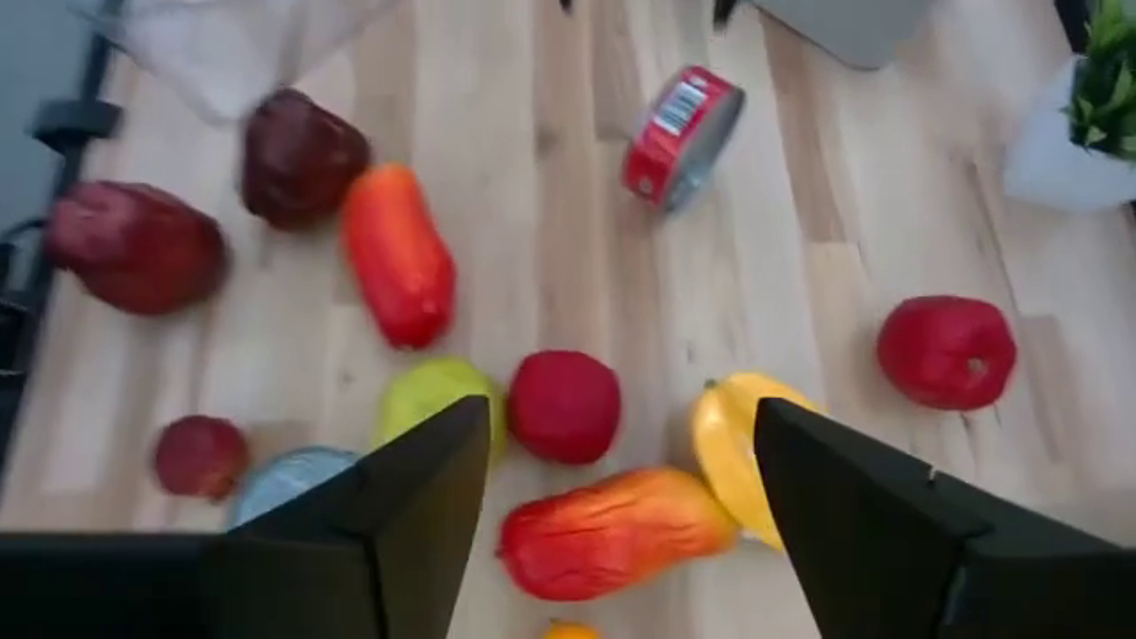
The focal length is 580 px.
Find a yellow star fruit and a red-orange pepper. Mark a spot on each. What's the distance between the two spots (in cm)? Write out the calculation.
Yellow star fruit: pixel (732, 449), depth ≈ 29.2 cm
Red-orange pepper: pixel (613, 526), depth ≈ 28.0 cm
Difference across the image ≈ 7.0 cm
Depth difference = 29.2 - 28.0 = 1.2 cm
Straight-line distance = √(difference across the image² + depth difference²) = √(7.0² + 1.2²) = 7.1 cm
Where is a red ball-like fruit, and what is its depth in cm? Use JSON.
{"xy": [563, 407], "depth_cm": 29.2}
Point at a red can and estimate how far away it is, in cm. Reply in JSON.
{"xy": [684, 128], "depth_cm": 31.3}
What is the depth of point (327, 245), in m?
0.38
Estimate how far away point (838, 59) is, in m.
0.43
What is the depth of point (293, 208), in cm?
34.8
